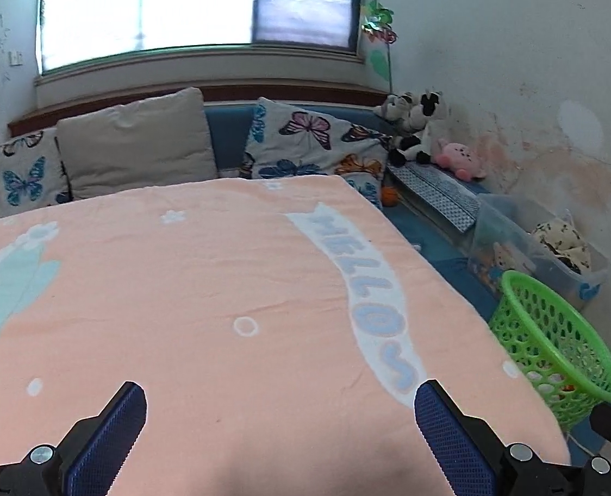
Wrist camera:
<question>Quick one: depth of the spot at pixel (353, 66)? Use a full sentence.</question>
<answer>As far as I can tell, the spot at pixel (353, 66) is 1961 millimeters from the camera.</answer>
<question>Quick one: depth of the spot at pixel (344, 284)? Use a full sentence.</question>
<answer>As far as I can tell, the spot at pixel (344, 284) is 403 millimeters from the camera.</answer>
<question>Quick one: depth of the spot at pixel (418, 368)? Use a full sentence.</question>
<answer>As far as I can tell, the spot at pixel (418, 368) is 302 millimeters from the camera.</answer>
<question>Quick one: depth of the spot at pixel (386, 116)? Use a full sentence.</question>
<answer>As far as I can tell, the spot at pixel (386, 116) is 1448 millimeters from the camera.</answer>
